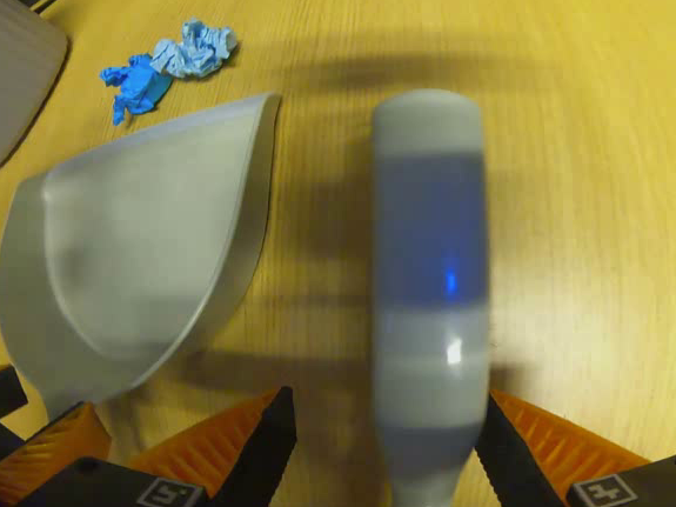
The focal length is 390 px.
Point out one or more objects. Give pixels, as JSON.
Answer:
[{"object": "small broom", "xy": [427, 295]}]

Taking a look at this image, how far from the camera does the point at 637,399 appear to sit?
0.414 feet

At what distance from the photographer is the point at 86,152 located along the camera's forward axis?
0.21m

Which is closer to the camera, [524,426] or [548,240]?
[524,426]

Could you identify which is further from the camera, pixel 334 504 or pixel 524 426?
pixel 334 504

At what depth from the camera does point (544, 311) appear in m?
0.14

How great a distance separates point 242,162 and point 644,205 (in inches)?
7.97

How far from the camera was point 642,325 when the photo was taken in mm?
131

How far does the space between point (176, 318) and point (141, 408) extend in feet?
0.24

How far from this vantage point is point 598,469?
6.9 cm

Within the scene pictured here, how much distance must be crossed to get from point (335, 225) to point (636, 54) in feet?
0.72

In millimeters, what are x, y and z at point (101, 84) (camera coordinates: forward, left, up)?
(230, 193, 153)

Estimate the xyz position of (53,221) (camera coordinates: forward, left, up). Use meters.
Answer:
(0.212, 0.204, 0.026)

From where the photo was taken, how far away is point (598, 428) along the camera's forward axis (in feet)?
0.43

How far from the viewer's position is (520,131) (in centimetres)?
15.6

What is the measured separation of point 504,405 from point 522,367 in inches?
1.35

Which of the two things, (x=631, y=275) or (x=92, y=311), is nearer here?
(x=631, y=275)

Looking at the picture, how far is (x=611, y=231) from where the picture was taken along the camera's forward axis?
0.14 metres
